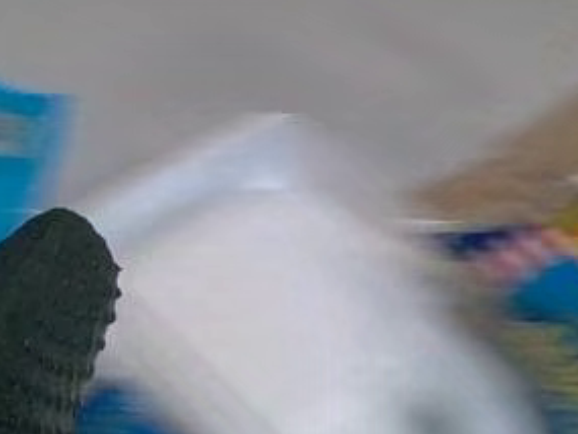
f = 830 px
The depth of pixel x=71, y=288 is 9.0 centimetres.
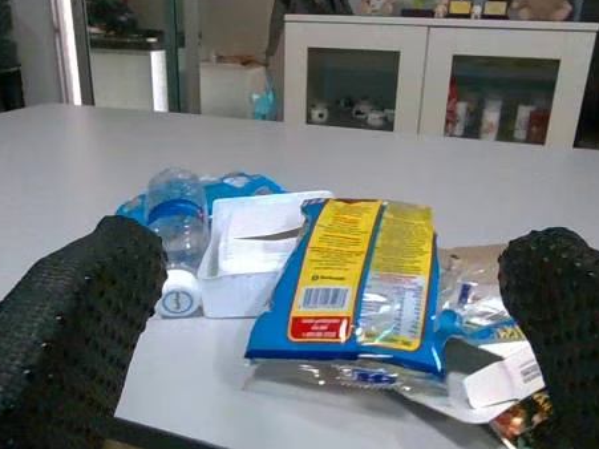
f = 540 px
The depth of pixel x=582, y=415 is 8.1 centimetres.
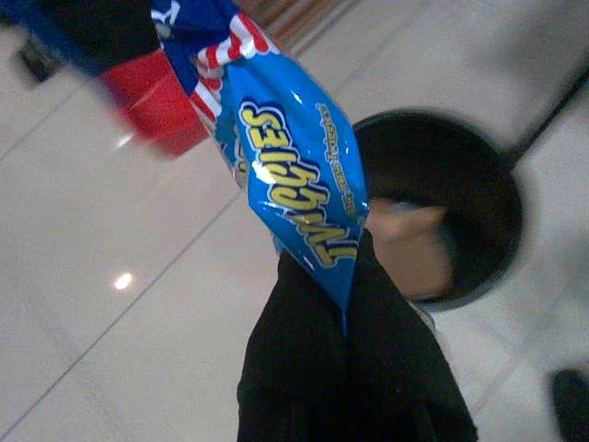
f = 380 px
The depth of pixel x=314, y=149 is 7.6 centimetres.
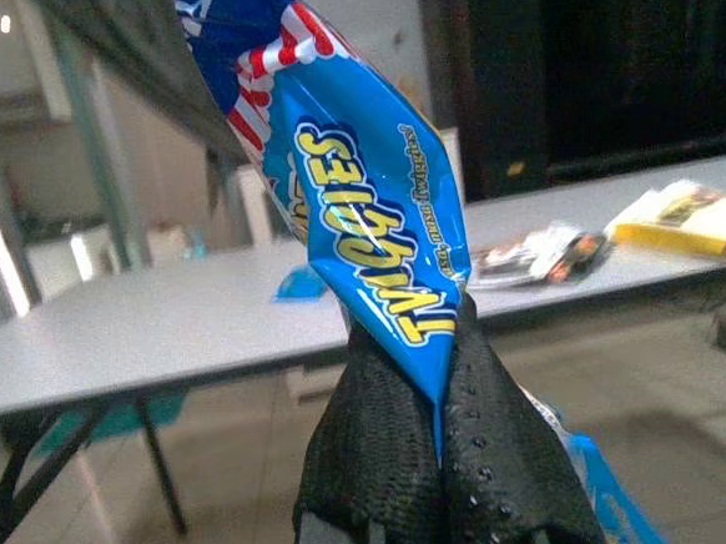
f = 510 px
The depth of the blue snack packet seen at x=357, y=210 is 9.1 centimetres.
